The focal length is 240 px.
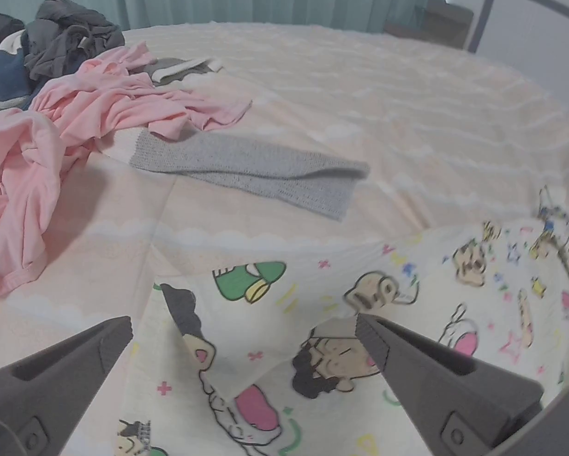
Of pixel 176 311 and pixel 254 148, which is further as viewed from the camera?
pixel 254 148

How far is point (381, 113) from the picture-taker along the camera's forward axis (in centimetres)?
32.3

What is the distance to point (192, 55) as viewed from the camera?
422 mm

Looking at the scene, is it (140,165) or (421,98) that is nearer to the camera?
(140,165)

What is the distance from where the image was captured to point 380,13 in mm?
974

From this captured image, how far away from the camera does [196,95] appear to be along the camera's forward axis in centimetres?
28.9

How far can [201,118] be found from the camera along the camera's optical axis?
0.253 meters

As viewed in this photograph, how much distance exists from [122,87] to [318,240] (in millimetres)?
291

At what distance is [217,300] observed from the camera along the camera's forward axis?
0.465ft

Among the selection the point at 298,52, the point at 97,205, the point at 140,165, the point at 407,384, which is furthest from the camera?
the point at 298,52

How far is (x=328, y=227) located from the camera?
192 mm

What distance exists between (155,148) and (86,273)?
13.6 cm

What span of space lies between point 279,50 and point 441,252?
1.775ft

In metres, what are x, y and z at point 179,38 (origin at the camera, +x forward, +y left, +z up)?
(0.528, 0.294, 0.562)

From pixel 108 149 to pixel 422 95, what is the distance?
552 millimetres

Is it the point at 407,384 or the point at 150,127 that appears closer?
the point at 407,384

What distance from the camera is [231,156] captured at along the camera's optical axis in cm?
21.5

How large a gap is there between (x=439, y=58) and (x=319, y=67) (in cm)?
50.2

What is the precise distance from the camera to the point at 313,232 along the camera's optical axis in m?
0.188

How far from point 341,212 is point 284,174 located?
6.1cm

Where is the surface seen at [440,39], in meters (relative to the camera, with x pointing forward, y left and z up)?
(0.954, -0.892, 0.967)

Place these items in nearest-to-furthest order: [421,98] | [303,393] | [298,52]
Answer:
[303,393]
[421,98]
[298,52]

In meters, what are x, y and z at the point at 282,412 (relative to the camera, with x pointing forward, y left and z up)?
(0.116, -0.002, -0.103)
